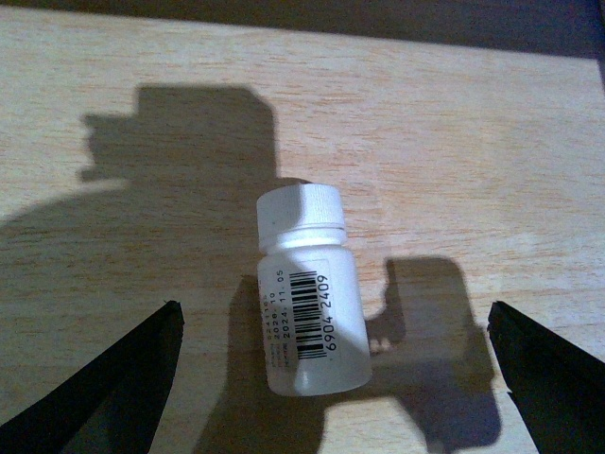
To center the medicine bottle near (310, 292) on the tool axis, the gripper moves 0.006 metres left and 0.008 metres up.
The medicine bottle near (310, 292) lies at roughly 0.097 metres from the camera.
